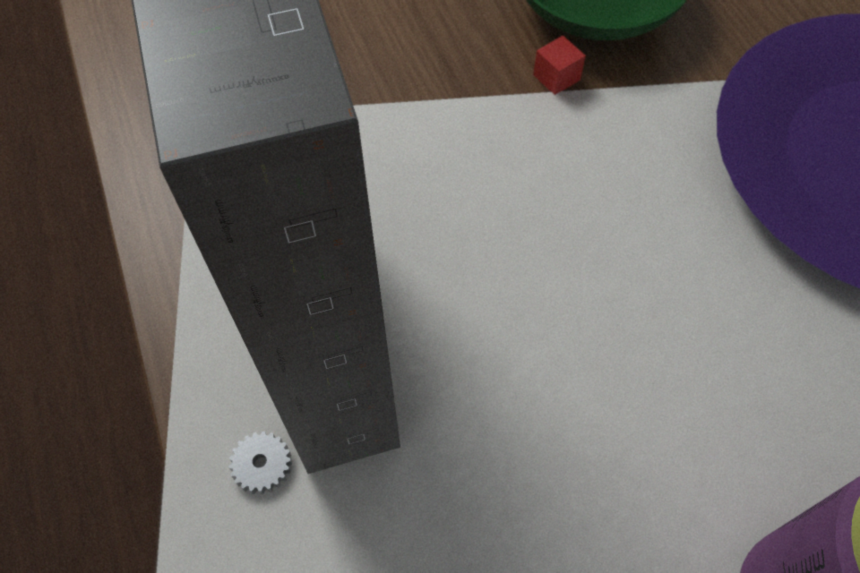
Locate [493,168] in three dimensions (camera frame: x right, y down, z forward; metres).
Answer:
(0.045, -0.084, 0.582)

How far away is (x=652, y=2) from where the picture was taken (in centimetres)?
65.4

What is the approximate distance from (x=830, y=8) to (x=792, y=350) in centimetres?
31.7

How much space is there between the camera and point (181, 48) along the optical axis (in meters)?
0.243

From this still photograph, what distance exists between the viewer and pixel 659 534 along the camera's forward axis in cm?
45.7

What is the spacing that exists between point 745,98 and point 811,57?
2.82 inches

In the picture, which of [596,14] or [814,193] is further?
[596,14]

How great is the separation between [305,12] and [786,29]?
1.616 feet

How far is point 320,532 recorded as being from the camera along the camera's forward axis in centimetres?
45.9

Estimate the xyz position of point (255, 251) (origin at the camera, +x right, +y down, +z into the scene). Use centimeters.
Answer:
(-5.7, -1.2, 26.9)

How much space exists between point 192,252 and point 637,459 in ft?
1.033

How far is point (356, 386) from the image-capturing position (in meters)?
0.388

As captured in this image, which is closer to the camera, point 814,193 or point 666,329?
point 666,329

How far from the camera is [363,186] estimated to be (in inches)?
10.10

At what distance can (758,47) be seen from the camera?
610 mm

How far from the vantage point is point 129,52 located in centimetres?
64.3

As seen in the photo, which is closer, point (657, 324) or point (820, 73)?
point (657, 324)

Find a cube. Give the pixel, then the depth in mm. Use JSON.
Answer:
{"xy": [558, 64], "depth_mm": 596}
